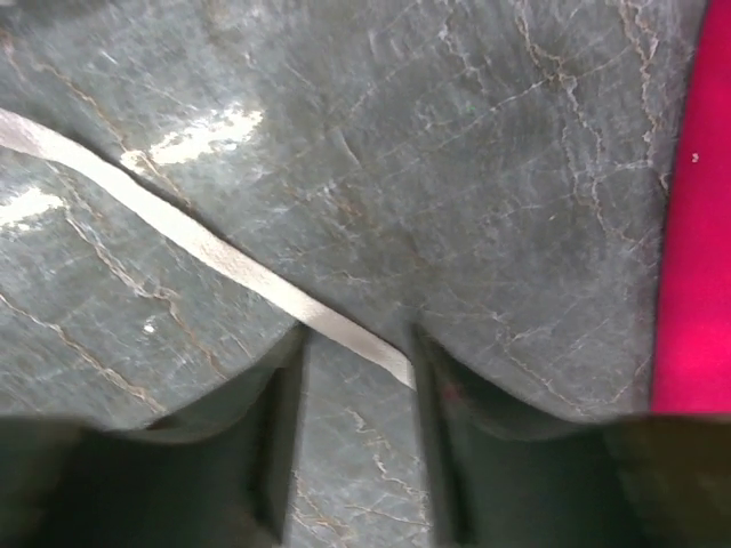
> Which is nearer to the camera, would you say: point (251,532) or point (653,272)?
point (251,532)
> I need the actual distance from point (466,268) to point (524,102), not the on-screen one. [inches] No need to be exact. Leave out the unit.
2
> i need the depth for point (432,224)
[inches] No need to be exact. Leave out the unit.
5
> Out of point (466,268) and point (524,102), which one is the farther away?
point (466,268)
> Is the separation between point (410,152) and the camera under 9 in? (yes/no)
Yes
> What's the distance to point (419,175) from the camera position? [inches] No need to be exact. Leave out the unit.
5
> Measure point (653,272) to point (410,152), straight line. [inches] No need to be exact. Leave out the unit.
3
